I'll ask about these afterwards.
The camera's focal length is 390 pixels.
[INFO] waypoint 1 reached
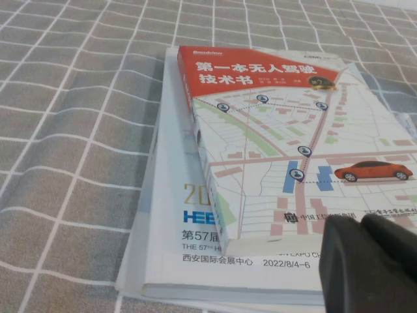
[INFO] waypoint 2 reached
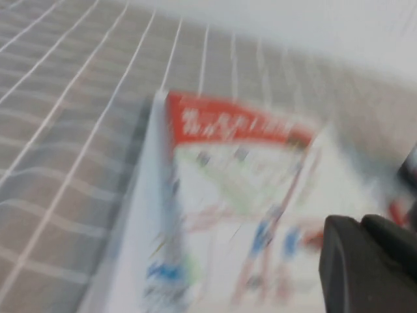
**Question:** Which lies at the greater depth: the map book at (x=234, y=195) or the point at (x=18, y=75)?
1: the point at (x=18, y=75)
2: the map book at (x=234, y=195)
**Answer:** 1

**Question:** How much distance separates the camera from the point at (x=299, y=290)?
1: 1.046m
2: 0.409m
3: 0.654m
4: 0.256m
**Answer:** 4

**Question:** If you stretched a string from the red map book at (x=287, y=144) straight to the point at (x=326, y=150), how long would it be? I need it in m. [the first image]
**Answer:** 0.029m

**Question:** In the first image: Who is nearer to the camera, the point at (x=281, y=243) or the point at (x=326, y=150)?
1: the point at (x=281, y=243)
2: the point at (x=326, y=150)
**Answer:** 1

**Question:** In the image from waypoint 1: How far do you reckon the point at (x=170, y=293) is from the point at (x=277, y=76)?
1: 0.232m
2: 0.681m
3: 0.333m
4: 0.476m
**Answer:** 1

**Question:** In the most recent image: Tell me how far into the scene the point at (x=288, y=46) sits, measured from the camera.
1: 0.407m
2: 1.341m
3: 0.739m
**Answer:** 3

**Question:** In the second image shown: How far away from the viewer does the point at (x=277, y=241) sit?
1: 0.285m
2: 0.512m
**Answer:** 1

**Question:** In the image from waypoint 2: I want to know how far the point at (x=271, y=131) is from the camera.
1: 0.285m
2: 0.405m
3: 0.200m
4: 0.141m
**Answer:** 2

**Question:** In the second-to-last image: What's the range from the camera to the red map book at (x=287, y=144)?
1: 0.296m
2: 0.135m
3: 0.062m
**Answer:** 1

